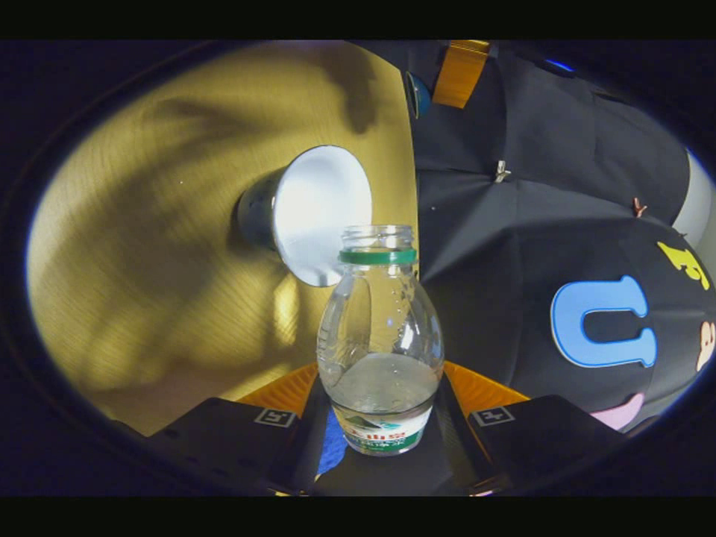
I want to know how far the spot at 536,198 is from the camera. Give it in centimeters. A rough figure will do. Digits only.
45

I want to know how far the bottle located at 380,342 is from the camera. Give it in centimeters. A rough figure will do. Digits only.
10

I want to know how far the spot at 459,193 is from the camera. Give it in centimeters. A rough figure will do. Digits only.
58

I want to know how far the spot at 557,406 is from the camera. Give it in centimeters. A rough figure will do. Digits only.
5

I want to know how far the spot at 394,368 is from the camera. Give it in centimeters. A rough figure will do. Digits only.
10

